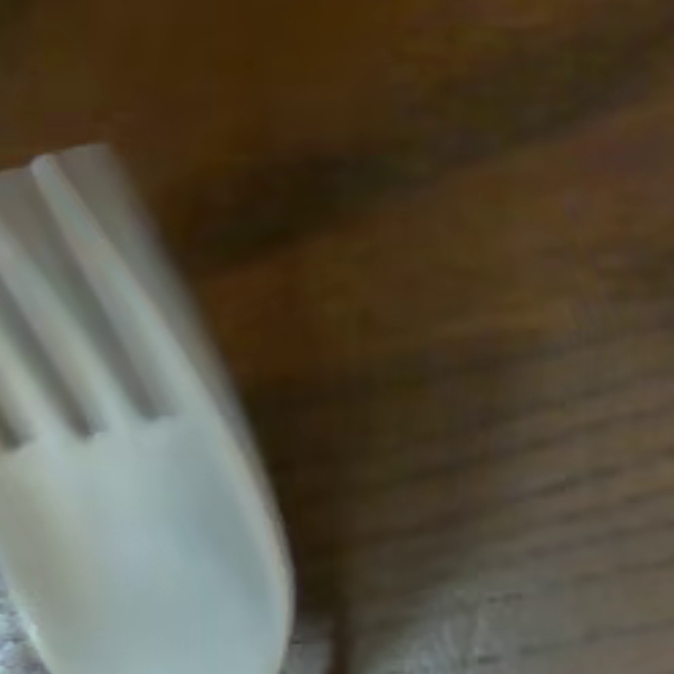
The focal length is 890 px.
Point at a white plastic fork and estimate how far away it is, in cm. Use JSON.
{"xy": [9, 284], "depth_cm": 6.9}
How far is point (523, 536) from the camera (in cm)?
8.3
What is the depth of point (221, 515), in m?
0.075
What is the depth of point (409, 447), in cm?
7.9
